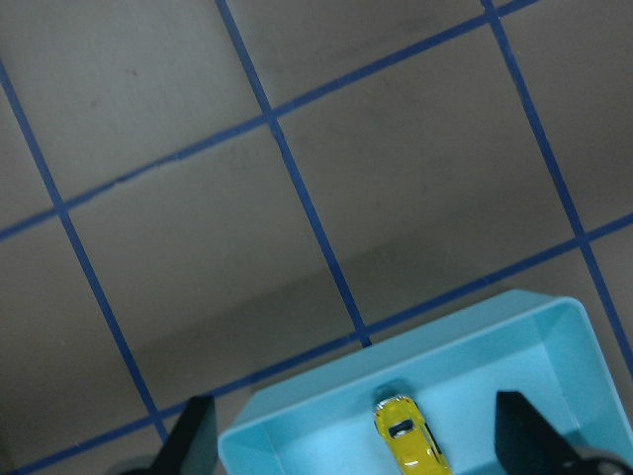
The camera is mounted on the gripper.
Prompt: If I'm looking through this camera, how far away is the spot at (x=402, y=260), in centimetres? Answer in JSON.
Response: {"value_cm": 46.9}

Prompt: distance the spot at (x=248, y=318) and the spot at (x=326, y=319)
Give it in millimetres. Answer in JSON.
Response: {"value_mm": 82}

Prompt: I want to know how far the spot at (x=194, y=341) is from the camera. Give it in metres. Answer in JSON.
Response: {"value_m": 0.485}

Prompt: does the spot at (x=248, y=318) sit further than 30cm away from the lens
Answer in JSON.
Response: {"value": true}

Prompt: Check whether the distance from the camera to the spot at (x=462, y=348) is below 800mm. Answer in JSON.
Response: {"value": true}

